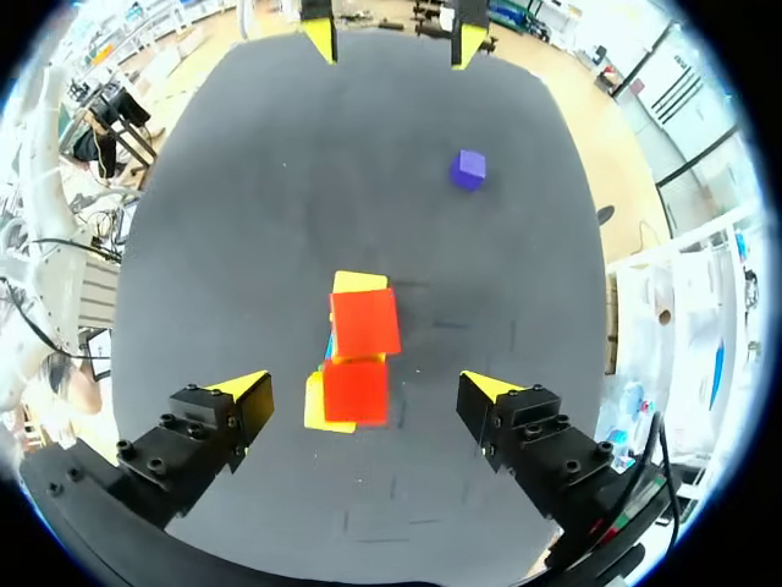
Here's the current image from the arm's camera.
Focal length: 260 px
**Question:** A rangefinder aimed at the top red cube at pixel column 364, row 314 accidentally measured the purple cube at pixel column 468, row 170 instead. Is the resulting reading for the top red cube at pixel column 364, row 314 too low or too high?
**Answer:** too high

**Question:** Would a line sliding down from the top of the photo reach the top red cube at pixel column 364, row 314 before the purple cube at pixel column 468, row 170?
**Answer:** no

